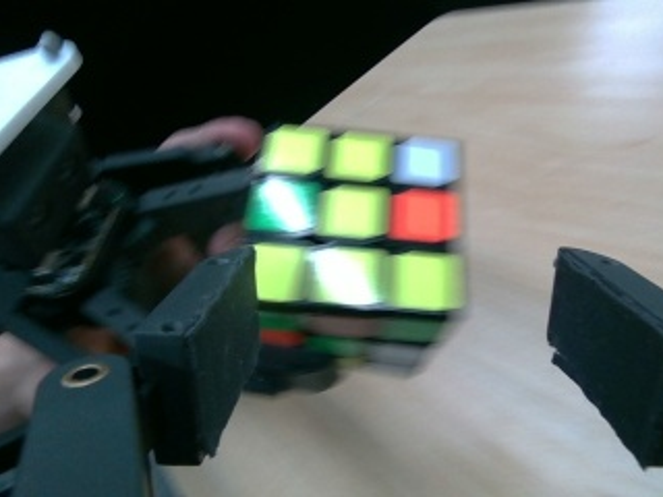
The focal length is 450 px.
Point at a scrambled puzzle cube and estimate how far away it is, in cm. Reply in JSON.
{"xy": [351, 220], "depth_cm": 14.2}
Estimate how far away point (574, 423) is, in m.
0.194
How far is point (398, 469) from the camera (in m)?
0.211
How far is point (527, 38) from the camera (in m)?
0.482
